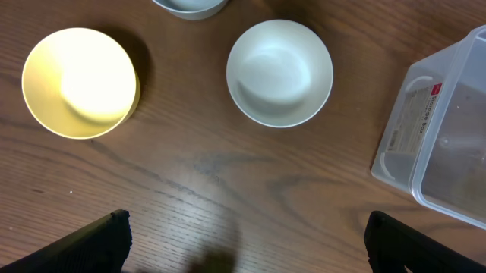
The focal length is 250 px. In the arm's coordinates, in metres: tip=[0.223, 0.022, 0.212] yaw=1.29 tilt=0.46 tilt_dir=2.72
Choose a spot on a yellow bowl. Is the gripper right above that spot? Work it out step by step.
Yellow bowl: pixel (80, 80)
Going straight down, the gripper lands at: (231, 163)
Error right in the picture ≈ -0.188 m
Error up in the picture ≈ 0.103 m
Picture right, in the arm's axes = (cos(yaw), sin(yaw)) = (cos(1.29), sin(1.29)) = (0.277, 0.961)
Picture up, in the arm's axes = (-sin(yaw), cos(yaw)) = (-0.961, 0.277)
Move = error right × picture right + error up × picture up = -0.188 × (0.277, 0.961) + 0.103 × (-0.961, 0.277) = (-0.151, -0.152) m
New position = tip + move = (0.223, 0.022) + (-0.151, -0.152) = (0.072, -0.130) m
Distance to move = √((-0.151)² + (-0.152)²) = 0.214 m
Lined up (within 0.02 m)? 0.214 ≥ 0.02, so no
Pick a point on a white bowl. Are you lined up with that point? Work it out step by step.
White bowl: pixel (279, 68)
Going straight down, the gripper lands at: (231, 163)
Error right in the picture ≈ 0.060 m
Error up in the picture ≈ 0.123 m
Picture right, in the arm's axes = (cos(yaw), sin(yaw)) = (cos(1.29), sin(1.29)) = (0.277, 0.961)
Picture up, in the arm's axes = (-sin(yaw), cos(yaw)) = (-0.961, 0.277)
Move = error right × picture right + error up × picture up = 0.060 × (0.277, 0.961) + 0.123 × (-0.961, 0.277) = (-0.102, 0.092) m
New position = tip + move = (0.223, 0.022) + (-0.102, 0.092) = (0.121, 0.114) m
Distance to move = √((-0.102)² + 0.092²) = 0.137 m
Lined up (within 0.02 m)? 0.137 ≥ 0.02, so no
